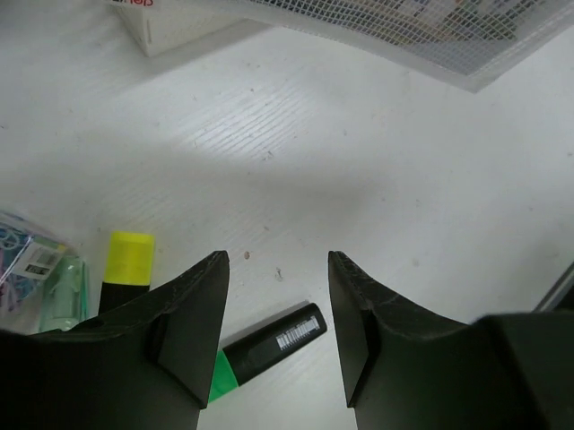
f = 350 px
Operator: To get my fingers lined up with the green cap near [224, 382], which way and how far do I move sideways? In inches, please. Number only. Use signs: + is right.
Robot: -1.4
Operator: How far forward must the end effector still travel before its fingertips come level with the yellow highlighter near [130, 255]? In inches, please. Number only.
Robot: 1.4
Operator: Does the end effector have to travel left to line up with the yellow highlighter near [130, 255]?
Robot: yep
Operator: What depth would a depth sensor at the camera report for the green cap near [224, 382]? In inches, please. Number only.
Robot: 8.7
